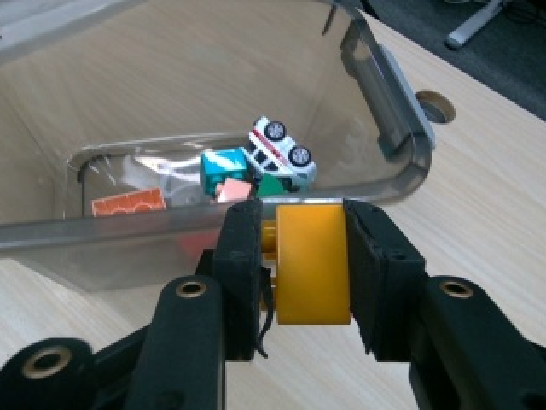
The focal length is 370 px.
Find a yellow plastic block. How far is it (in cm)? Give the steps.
Location: (311, 260)
Endpoints: (313, 205), (313, 323)
Span in the image = 323 − 205 = 118 px
Physical span ≈ 3.0 cm
Depth = focal length × physical span ÷ span in the image = 370 × 3.0 ÷ 118 = 9.4 cm
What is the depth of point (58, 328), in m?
0.240
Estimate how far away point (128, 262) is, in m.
0.209
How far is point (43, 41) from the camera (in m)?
0.228
